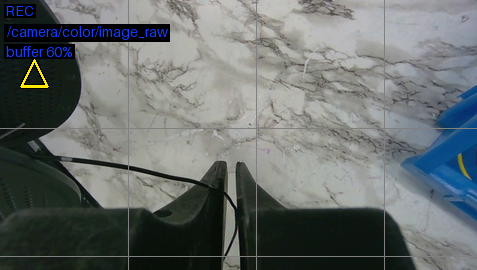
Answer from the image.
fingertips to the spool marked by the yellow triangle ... 10.7 cm.
